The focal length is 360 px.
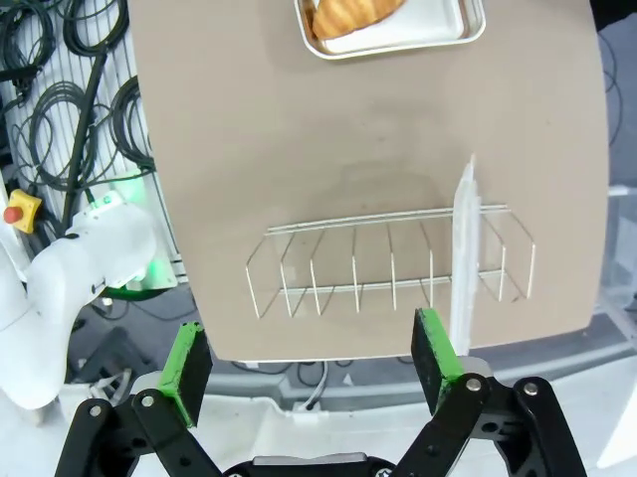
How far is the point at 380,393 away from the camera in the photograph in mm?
1760

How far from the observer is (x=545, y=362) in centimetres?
150.6

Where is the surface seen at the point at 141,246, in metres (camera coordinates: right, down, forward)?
(-0.345, 0.003, 0.630)

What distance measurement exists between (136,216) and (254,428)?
1.40 meters

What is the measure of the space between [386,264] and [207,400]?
1.79m

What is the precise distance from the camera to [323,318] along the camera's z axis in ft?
1.62

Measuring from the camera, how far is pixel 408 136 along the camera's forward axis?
392 mm

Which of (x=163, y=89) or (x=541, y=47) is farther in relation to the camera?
(x=163, y=89)

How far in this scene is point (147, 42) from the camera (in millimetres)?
397

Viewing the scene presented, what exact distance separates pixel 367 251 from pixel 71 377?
9.204 ft

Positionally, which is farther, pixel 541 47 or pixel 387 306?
pixel 387 306

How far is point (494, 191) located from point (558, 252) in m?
0.13

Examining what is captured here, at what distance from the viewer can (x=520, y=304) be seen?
1.433 ft

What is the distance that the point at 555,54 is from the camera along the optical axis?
31.9cm

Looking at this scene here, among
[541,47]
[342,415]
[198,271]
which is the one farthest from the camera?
[342,415]

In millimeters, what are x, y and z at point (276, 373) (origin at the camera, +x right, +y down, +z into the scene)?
(-246, 673, 1814)

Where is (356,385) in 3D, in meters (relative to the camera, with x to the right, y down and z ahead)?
(0.178, 0.738, 1.806)

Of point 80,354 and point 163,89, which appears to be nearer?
point 163,89

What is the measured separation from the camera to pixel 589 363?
1443mm

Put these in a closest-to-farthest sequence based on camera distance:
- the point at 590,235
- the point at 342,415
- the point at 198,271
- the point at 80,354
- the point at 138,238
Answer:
1. the point at 590,235
2. the point at 198,271
3. the point at 138,238
4. the point at 342,415
5. the point at 80,354

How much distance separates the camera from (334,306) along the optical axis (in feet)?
1.59

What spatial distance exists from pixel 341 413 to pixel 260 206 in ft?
5.03

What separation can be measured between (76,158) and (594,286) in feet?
3.04
